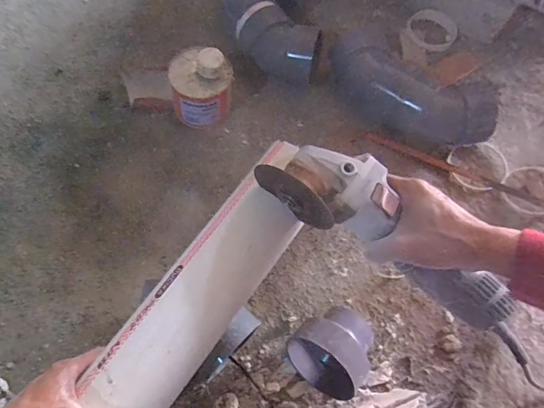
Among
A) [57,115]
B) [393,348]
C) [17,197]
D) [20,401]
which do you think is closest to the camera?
[20,401]

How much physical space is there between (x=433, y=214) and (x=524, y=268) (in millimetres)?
80

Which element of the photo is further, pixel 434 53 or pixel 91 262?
pixel 434 53

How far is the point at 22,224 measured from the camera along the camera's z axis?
1.958 feet

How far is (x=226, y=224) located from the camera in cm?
41.8

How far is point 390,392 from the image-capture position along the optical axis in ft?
1.737

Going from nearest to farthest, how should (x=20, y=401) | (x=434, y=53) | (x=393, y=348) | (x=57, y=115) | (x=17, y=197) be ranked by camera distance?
(x=20, y=401)
(x=393, y=348)
(x=17, y=197)
(x=57, y=115)
(x=434, y=53)

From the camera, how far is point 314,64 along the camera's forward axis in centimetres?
70.2

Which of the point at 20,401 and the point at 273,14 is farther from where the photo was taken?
the point at 273,14

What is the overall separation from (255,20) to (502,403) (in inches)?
26.35

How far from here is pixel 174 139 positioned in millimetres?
680

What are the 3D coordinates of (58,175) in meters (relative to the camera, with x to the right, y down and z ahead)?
(-0.357, -0.047, 0.635)

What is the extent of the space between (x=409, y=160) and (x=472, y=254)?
14.08 inches

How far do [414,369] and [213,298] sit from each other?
31.1 cm

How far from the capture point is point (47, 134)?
670mm

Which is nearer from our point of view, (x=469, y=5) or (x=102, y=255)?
(x=102, y=255)

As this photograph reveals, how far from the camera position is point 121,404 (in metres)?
0.350

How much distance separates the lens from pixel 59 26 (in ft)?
2.589

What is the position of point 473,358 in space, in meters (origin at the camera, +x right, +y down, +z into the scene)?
(0.257, 0.200, 0.541)

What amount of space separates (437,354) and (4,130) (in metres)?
0.772

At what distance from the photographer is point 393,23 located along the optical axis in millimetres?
859

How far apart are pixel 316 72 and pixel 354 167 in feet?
1.211

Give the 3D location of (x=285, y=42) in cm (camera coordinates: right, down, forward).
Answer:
(2.1, -28.2, 70.3)
